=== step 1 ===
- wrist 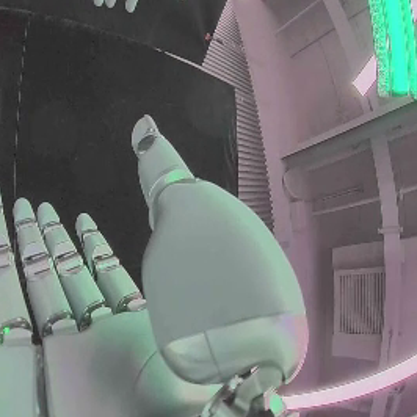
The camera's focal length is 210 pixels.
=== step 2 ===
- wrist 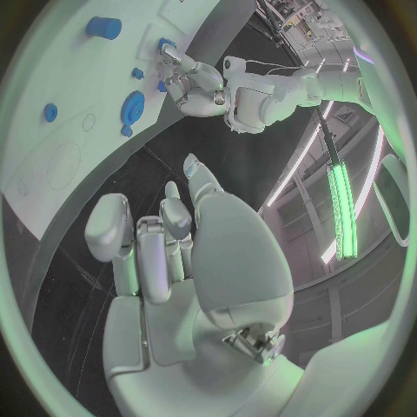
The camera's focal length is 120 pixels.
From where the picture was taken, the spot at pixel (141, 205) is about 71 centimeters away.
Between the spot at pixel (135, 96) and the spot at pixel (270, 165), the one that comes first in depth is the spot at pixel (135, 96).
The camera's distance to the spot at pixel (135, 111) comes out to 18 centimeters.
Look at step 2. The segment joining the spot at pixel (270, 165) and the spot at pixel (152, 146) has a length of 114 centimeters.
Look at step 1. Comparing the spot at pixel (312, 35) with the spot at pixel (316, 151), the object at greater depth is the spot at pixel (312, 35).
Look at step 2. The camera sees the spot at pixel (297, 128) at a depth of 94 centimeters.
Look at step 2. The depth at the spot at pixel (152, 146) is 80 centimeters.
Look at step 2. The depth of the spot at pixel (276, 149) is 103 centimeters.
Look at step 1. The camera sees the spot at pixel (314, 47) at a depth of 242 centimeters.
